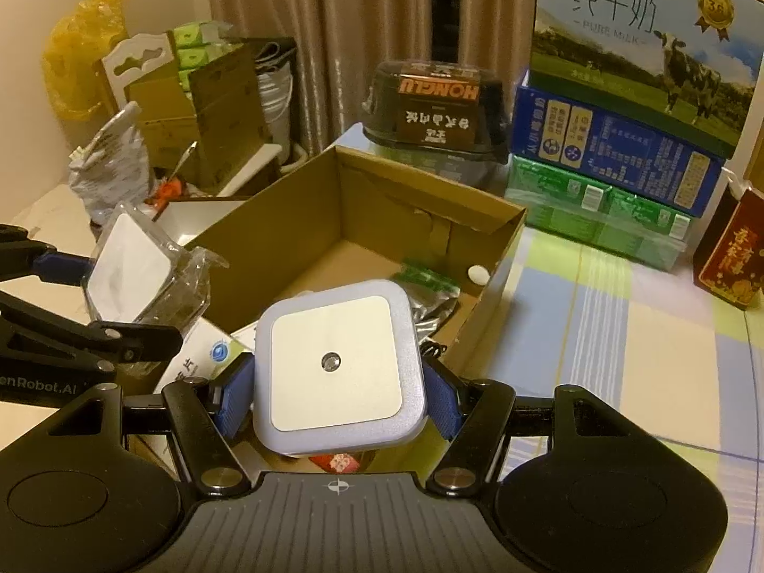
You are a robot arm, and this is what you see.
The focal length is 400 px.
Can you tell me whether the blue carton seen at (576, 136) or the cardboard box seen at (638, 33) is closer to the camera? Reply in plain English.
The cardboard box is closer.
Could you tell me whether the white square seen at (310, 395) would fit into a gap 80 millimeters wide? (Y/N)
Y
Report the depth value at the white square seen at (310, 395). Reply in plain English.
The white square seen at (310, 395) sits about 121 millimeters away.
